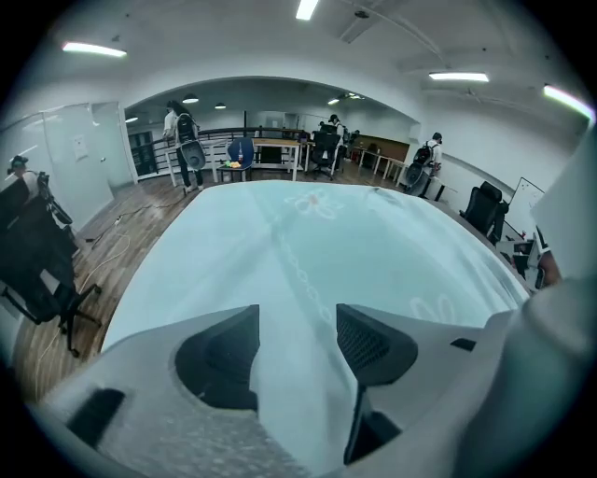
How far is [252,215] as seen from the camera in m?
0.284

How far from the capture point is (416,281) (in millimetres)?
192

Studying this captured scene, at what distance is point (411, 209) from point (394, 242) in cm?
24.9

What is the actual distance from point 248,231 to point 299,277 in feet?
0.419

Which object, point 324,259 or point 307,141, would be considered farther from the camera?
point 307,141

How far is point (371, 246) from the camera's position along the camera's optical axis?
24.8cm

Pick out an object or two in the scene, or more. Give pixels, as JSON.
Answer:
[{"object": "cloth", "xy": [297, 373]}]

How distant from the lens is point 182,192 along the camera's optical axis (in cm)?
206.1

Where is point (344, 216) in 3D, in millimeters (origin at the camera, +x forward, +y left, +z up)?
(318, -108, 49)

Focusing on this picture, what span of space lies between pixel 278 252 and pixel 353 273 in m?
0.117

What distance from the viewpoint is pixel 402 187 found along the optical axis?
3.859 m

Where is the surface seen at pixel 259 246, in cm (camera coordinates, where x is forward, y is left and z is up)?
(22.1, 6.1, -1.6)

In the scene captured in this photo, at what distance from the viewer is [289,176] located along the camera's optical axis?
116.71 inches

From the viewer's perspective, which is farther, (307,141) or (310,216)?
(307,141)

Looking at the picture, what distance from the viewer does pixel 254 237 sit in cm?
23.5

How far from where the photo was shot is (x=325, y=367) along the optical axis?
0.106 metres

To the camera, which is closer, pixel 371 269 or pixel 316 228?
pixel 371 269

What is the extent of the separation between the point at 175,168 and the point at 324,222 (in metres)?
4.385
